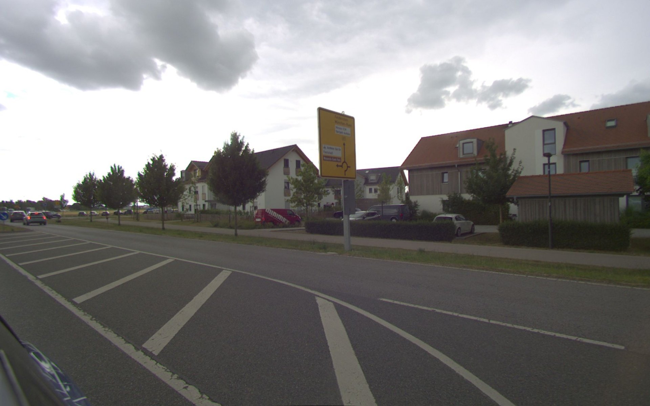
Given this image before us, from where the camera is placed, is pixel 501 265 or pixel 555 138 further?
pixel 555 138

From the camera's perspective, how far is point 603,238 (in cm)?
1450

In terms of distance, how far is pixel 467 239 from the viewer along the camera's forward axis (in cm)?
2054

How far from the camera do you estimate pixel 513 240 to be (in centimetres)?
1670

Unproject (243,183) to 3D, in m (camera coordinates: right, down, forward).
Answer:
(-5.02, -1.19, 22.09)

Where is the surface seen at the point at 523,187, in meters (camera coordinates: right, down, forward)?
(11.11, -0.78, 18.41)

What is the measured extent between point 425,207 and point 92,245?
30365 mm

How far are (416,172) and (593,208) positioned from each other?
21548mm

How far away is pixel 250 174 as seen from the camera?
73.7 feet

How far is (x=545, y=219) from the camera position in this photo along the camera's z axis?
17057 mm

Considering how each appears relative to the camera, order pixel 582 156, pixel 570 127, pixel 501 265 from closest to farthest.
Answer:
pixel 501 265
pixel 582 156
pixel 570 127

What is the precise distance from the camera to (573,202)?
53.5 feet

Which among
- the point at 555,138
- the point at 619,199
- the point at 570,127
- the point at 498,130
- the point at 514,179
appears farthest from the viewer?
the point at 498,130

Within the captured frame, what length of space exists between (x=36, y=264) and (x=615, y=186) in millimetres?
22375

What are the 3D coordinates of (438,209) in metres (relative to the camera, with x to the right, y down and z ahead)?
(12.45, 0.80, 35.43)

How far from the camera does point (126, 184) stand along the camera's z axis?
130 feet

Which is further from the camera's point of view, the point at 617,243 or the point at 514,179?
the point at 514,179

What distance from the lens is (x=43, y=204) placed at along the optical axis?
53.7 meters

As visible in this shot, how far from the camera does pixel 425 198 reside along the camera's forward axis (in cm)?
3642

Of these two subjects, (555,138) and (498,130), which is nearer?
(555,138)

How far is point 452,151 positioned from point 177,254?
105ft

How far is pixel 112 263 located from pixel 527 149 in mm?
32360

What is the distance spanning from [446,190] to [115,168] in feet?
123
